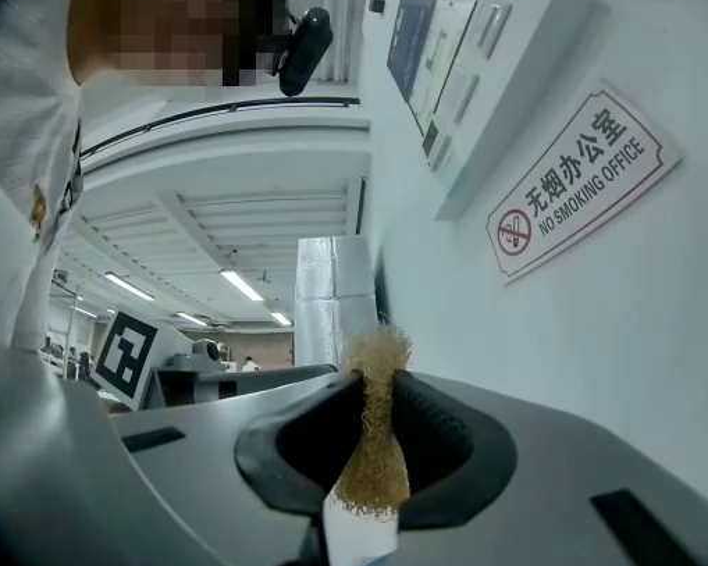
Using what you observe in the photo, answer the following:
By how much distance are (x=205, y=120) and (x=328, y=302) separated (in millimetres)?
1759

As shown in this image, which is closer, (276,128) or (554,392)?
(554,392)

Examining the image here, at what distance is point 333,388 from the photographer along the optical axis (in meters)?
0.087

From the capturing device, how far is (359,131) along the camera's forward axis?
1.365 metres

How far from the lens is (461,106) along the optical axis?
0.778 feet

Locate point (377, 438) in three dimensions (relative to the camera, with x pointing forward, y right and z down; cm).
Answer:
(10.1, 1.1, 8.6)

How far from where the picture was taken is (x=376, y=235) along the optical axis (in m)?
1.217

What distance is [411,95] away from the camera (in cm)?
44.1

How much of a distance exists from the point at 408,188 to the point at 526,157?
49.0 cm

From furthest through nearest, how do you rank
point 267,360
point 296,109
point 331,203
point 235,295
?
point 267,360
point 235,295
point 331,203
point 296,109

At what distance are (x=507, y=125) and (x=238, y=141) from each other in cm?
170.8

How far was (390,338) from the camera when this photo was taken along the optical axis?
0.115 m

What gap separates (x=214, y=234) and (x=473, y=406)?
9.762 feet

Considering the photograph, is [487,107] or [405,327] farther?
[405,327]

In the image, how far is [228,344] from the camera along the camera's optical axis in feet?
18.052

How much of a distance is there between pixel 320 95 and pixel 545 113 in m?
3.220

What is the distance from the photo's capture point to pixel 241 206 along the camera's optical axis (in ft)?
6.532

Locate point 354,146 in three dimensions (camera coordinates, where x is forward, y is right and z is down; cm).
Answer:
(129.4, -1.7, -94.9)

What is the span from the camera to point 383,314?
1056mm

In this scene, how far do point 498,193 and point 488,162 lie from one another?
5.3 centimetres

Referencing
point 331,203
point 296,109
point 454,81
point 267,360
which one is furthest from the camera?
point 267,360

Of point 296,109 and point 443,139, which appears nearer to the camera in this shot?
point 443,139

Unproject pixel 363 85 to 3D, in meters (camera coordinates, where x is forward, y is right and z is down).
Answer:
(1.581, 0.048, -1.953)
